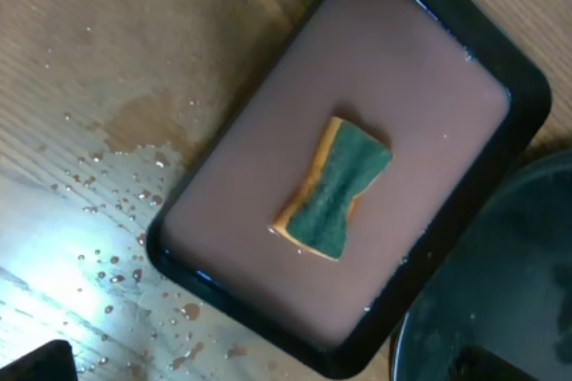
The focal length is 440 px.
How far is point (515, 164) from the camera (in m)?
0.341
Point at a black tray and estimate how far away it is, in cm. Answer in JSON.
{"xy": [339, 362], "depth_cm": 35.2}
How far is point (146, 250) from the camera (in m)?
0.313
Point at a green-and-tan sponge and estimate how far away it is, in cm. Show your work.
Location: (351, 157)
Opposite edges: (302, 247), (366, 133)
Size in the image = sqrt((366 - 302)**2 + (247 - 133)**2) = 131 px
True size ~ 9.3 cm
Distance = focal length * true size / size in the image = 440 * 9.3 / 131 = 31.2 cm
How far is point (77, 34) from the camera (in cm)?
28.4
